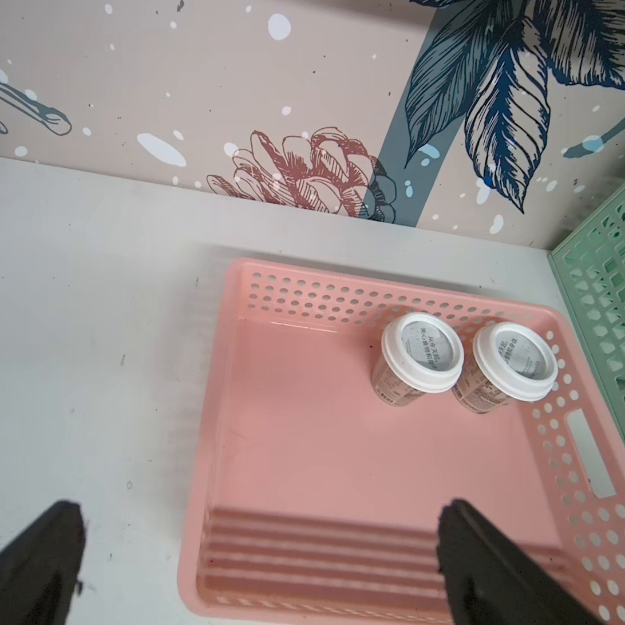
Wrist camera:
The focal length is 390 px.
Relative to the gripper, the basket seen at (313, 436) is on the right.
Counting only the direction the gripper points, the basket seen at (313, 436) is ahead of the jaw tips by 207 millimeters.
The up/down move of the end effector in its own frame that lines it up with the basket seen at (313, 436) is 188 millimeters down.
